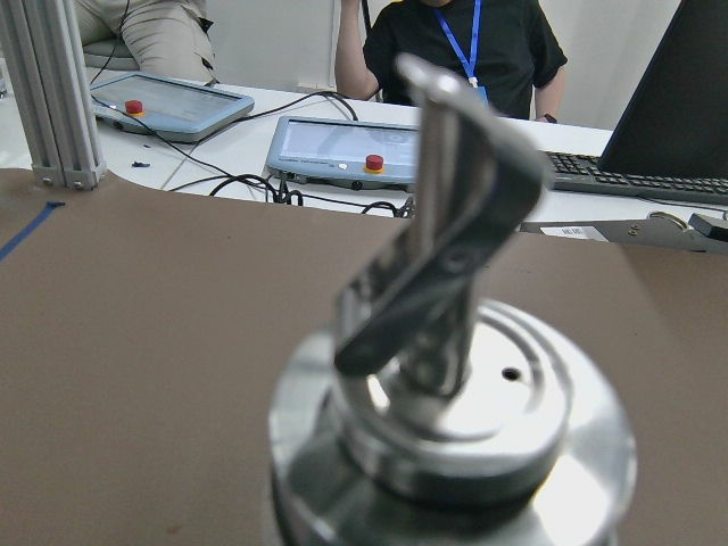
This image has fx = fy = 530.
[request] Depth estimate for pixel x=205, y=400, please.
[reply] 37 centimetres
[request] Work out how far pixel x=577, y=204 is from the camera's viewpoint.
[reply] 90 centimetres
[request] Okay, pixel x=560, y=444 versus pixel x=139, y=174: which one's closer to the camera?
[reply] pixel x=560, y=444
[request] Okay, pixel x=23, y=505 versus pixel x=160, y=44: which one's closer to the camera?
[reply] pixel x=23, y=505
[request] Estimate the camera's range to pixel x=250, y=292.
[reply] 46 centimetres
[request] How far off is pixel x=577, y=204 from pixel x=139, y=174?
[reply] 72 centimetres
